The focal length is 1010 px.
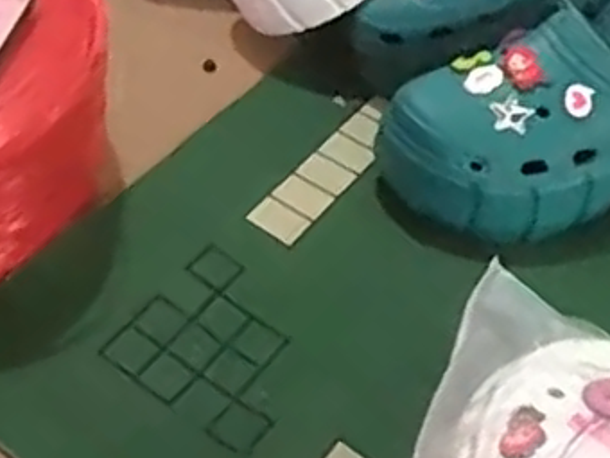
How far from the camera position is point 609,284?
2.380ft

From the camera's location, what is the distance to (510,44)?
29.10 inches

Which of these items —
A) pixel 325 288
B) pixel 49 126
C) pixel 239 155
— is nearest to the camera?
pixel 49 126

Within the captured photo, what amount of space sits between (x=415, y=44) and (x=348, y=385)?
298 millimetres

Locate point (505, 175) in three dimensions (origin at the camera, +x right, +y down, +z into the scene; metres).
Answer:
(0.134, -0.037, 0.706)

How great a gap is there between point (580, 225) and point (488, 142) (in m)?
0.094

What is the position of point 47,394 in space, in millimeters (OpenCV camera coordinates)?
(-157, 101, 614)

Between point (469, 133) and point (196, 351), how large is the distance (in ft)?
0.777

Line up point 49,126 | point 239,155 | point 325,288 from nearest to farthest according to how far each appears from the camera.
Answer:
point 49,126, point 325,288, point 239,155

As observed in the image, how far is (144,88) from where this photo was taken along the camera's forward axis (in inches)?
31.94

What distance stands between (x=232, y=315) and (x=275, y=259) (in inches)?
2.23

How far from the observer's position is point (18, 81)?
0.613 meters

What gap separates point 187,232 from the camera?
2.337 ft

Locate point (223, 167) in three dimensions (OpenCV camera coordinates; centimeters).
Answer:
(-6.2, -4.6, 76.6)

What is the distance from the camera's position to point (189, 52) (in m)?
0.845

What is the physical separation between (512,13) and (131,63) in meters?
0.303

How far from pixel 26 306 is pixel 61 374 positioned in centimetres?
5.1

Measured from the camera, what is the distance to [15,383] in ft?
2.014

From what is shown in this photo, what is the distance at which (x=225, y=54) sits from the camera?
85.7 cm

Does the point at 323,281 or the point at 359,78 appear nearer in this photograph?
the point at 323,281

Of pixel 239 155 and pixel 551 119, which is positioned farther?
pixel 239 155

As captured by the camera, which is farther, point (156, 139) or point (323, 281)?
point (156, 139)

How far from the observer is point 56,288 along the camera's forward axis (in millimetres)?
653
